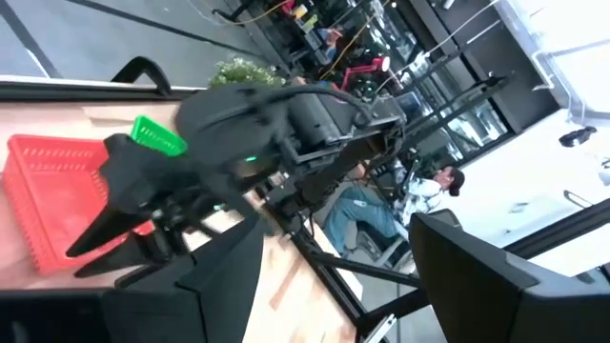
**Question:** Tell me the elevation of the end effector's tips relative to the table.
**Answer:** 355 mm.

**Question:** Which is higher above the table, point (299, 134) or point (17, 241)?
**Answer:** Point (299, 134).

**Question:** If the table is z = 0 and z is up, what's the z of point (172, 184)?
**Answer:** 219 mm.

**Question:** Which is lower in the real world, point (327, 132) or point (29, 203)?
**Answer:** Point (29, 203).

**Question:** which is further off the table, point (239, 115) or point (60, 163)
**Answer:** Point (239, 115).

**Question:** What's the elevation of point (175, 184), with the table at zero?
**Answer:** 220 mm.

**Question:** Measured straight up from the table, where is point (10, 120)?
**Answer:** 0 mm.

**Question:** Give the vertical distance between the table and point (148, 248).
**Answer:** 151 mm.

